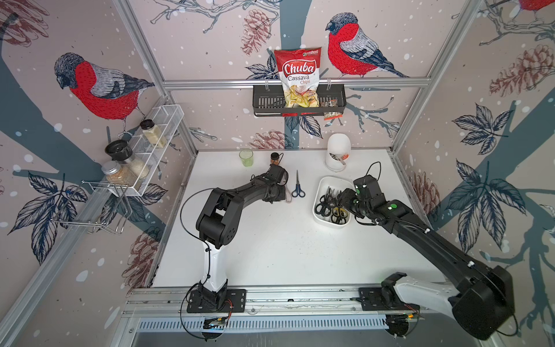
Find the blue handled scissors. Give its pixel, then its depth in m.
(298, 192), 1.040 m
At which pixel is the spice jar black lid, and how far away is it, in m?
(150, 130), 0.739 m
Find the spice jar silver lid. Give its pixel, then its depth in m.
(128, 178), 0.635 m
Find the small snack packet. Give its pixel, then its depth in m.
(327, 115), 0.909 m
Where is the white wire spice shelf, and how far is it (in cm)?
(156, 129), 75.9 cm
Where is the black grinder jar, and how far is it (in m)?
(136, 164), 0.681 m
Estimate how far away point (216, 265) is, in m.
0.584
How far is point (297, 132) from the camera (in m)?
1.210
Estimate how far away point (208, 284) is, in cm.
62.4
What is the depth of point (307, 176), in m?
1.100
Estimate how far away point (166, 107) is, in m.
0.924
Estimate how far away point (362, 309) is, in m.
0.732
